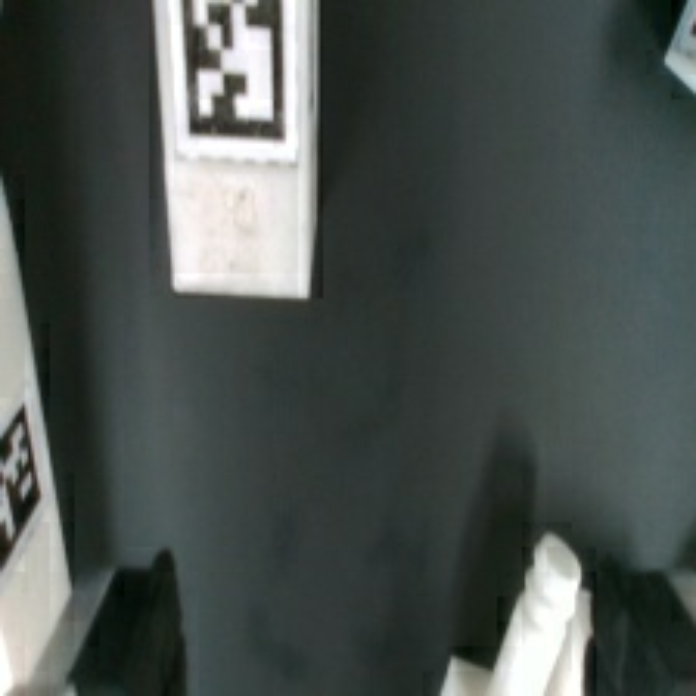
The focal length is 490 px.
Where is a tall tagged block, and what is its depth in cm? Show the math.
Location: (237, 79)
Opposite edges: (166, 149), (315, 149)
Size in pixels = 315 - 166 = 149 px
True size ~ 3.1 cm
Distance from the camera = focal length * true size / size in pixels = 490 * 3.1 / 149 = 10.2 cm
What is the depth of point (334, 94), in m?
0.129
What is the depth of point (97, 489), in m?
0.162
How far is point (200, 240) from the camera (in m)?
0.108
